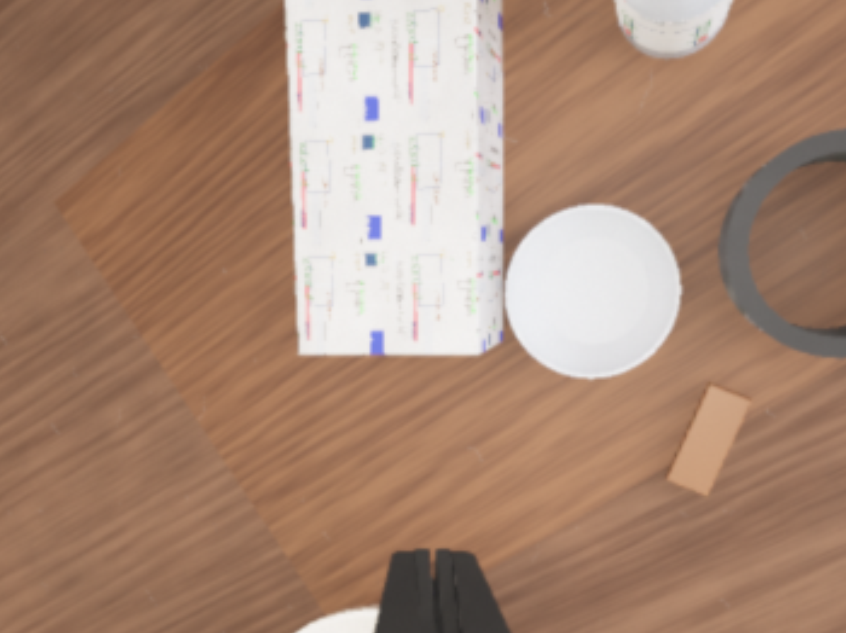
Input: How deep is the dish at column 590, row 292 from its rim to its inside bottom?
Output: Roughly 0.9 inches.
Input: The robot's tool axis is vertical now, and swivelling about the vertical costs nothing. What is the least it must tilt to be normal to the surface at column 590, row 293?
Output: Roughly 0°.
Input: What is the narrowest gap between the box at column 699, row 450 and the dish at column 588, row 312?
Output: Roughly 1.3 inches.
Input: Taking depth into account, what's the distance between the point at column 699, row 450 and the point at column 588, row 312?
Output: Roughly 3.4 inches.
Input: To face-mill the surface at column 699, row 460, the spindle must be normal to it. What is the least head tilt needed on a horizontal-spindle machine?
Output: Roughly 90°.
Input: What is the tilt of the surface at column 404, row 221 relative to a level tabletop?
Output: Roughly 0°.
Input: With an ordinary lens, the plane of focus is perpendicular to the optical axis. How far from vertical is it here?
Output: Roughly 76°.
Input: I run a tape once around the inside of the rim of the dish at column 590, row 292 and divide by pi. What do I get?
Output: Roughly 3.0 inches.
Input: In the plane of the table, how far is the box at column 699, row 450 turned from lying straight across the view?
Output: Roughly 69°.
